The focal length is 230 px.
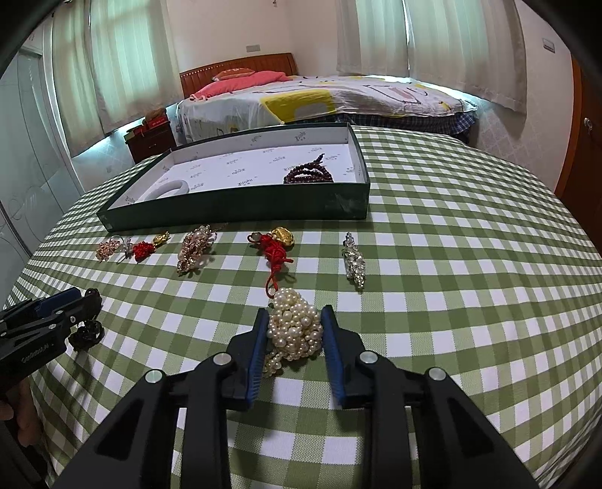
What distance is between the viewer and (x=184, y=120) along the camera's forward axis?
151.5cm

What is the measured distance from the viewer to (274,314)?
121 mm

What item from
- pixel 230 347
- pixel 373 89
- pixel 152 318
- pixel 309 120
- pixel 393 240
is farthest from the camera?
pixel 373 89

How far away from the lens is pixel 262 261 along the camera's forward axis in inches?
6.64

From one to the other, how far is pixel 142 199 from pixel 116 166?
2422 mm

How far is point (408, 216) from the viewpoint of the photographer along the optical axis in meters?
0.186

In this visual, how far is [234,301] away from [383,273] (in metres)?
0.101

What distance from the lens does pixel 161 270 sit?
0.577ft

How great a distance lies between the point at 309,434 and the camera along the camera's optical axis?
0.277 ft

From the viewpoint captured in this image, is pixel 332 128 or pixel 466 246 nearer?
pixel 466 246

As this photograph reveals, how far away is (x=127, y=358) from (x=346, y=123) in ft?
1.264

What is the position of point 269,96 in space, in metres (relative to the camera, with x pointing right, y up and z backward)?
(-0.062, 0.429, -0.498)

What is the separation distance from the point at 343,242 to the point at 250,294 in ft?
0.238

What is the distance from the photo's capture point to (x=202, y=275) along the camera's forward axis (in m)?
0.166

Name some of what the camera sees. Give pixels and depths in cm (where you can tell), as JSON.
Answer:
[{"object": "silver brooch", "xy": [354, 261], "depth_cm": 14.9}, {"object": "pearl necklace", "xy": [295, 327]}]

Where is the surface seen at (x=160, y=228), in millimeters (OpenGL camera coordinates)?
(-148, 34, -225)

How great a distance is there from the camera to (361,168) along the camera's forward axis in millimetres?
201

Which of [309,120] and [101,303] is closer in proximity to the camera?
[101,303]
